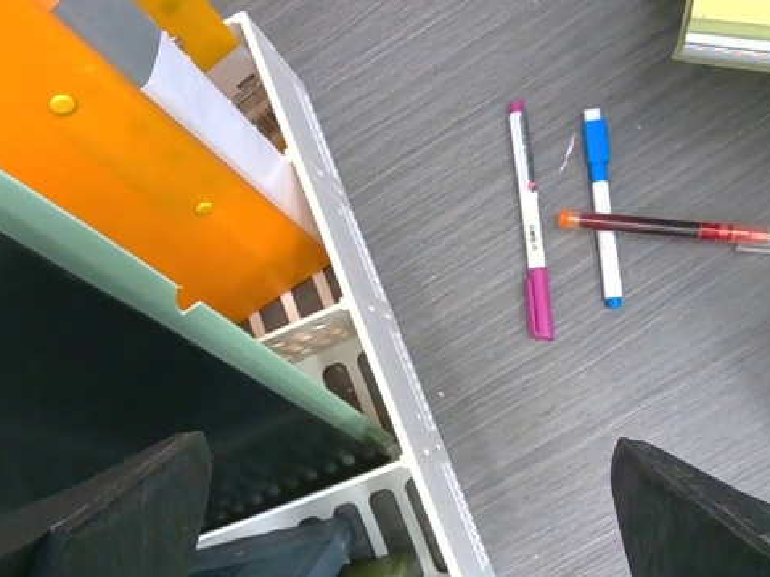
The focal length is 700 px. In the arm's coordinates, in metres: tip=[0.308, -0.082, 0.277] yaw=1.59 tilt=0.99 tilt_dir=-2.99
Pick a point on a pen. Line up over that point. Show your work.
Pen: at (536, 286)
Spot straight below the gripper: (498, 438)
Error right in the image ≈ 0.024 m
Error up in the image ≈ 0.086 m
Image right, in the arm's axes = (cos(yaw), sin(yaw)) = (cos(1.59), sin(1.59)) = (-0.019, 1.000)
Image up, in the arm's axes = (-sin(yaw), cos(yaw)) = (-1.000, -0.019)
Move = error right · image right + error up · image up = 0.024 · (-0.019, 1.000) + 0.086 · (-1.000, -0.019) = (-0.086, 0.022) m
New position = tip + move = (0.308, -0.082) + (-0.086, 0.022) = (0.222, -0.060) m
Distance to move = √((-0.086)² + 0.022²) = 0.089 m
Lined up already (within 0.02 m)? 0.089 ≥ 0.02, so no
